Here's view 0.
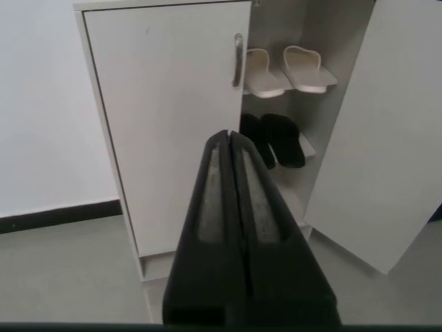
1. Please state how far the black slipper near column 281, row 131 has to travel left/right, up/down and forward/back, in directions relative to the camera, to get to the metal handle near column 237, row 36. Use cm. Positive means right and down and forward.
-18.1, -13.9, -40.8
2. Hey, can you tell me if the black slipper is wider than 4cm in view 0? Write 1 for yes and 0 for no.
1
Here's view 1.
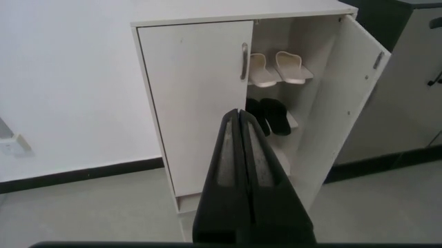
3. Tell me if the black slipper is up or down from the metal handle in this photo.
down
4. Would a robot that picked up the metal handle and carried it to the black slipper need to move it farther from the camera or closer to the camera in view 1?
farther
